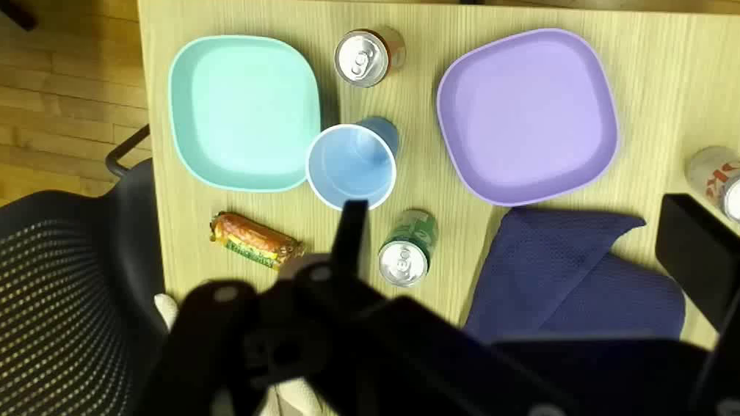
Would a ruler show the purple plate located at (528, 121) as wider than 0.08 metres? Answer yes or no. Yes
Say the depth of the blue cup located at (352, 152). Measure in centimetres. 60.7 centimetres
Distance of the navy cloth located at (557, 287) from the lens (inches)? 24.2 inches
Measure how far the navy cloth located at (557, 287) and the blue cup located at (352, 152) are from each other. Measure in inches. 11.0 inches
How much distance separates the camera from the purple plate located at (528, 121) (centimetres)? 61.0 centimetres
